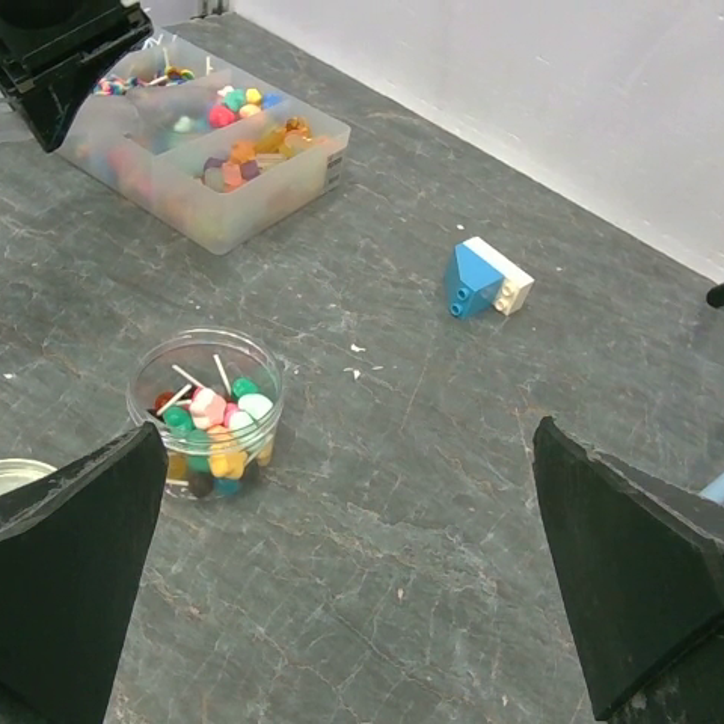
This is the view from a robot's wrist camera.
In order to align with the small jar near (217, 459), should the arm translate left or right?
Left

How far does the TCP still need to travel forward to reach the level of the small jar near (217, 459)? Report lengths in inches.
Approximately 4.0 inches

